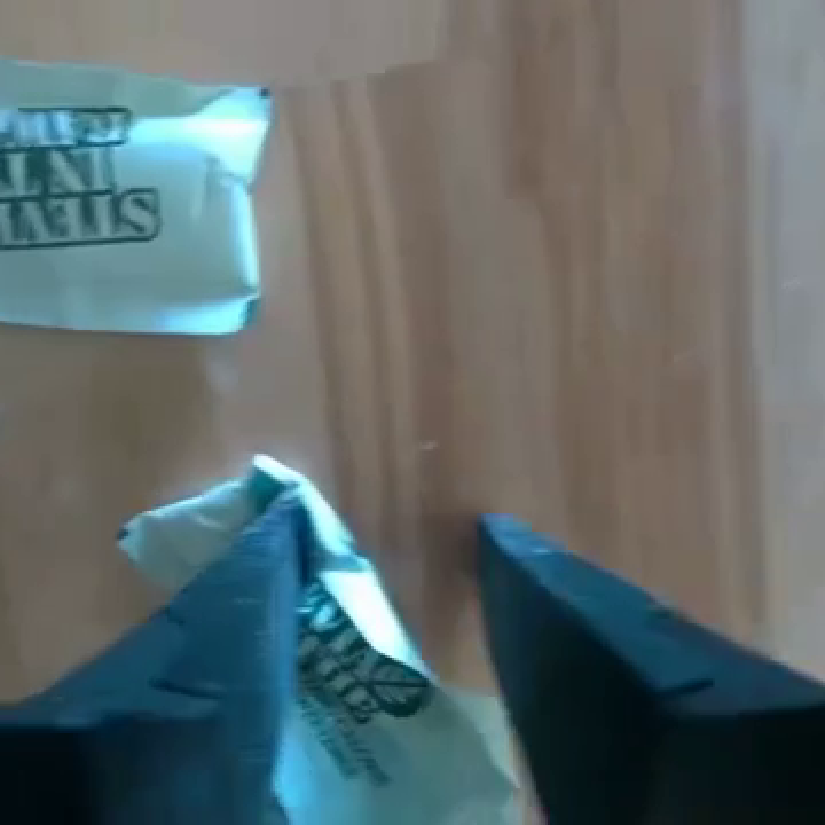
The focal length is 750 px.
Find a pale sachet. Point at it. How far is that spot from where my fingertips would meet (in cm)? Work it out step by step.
Where the fingertips would meet: pixel (395, 541), depth ≈ 10.9 cm
Pale sachet: pixel (33, 186), depth ≈ 8.5 cm
Forward = object depth - fingertip depth = 8.5 - 10.9 = -2.4 cm
Right of the fingertips ≈ -4.4 cm
Down from the fingertips ≈ -4.5 cm
Total distance = √(forward² + right² + down²) = √((-2.4)² + (-4.4)² + (-4.5)²) = 6.7 cm
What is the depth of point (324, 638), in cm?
10.0
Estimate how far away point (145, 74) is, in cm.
8.3
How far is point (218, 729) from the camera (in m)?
0.060
